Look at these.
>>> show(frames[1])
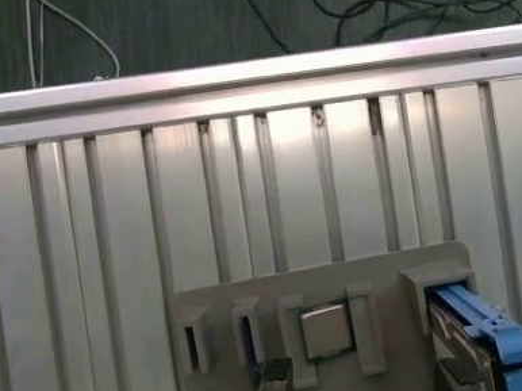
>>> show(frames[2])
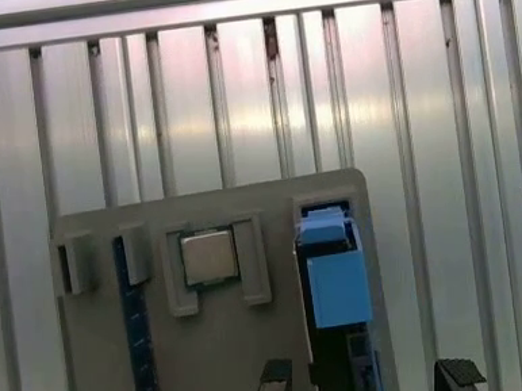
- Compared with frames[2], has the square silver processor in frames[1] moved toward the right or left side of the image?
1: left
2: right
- 2: right
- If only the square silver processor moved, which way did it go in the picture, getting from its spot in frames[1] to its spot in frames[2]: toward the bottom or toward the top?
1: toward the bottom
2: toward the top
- 2: toward the top
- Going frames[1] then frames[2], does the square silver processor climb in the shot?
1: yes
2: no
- 1: yes
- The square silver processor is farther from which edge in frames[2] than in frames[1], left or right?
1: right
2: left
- 1: right
